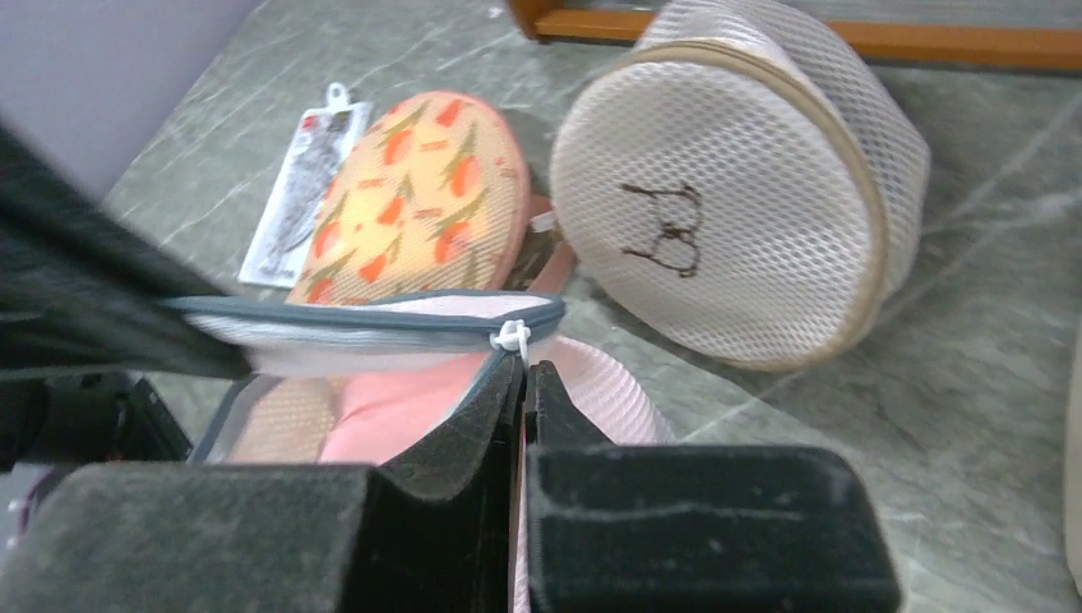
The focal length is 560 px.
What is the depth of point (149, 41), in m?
0.584
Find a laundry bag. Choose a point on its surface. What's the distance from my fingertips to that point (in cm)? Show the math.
Where the fingertips would meet: at (529, 373), depth ≈ 14.9 cm
Laundry bag: at (741, 156), depth ≈ 20.8 cm
Ahead = object depth - fingertip depth = 20.8 - 14.9 = 5.9 cm
Right of the fingertips ≈ 7.8 cm
Down from the fingertips ≈ -7.4 cm
Distance = √(ahead² + right² + down²) = √(5.9² + 7.8² + (-7.4)²) = 12.3 cm
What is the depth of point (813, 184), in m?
0.199
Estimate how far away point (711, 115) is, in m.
0.210
